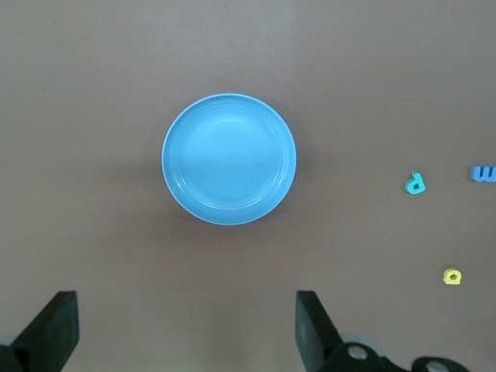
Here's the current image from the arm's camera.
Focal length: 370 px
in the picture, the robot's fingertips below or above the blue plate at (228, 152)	Below
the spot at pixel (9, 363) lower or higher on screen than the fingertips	Lower
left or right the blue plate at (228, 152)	Right
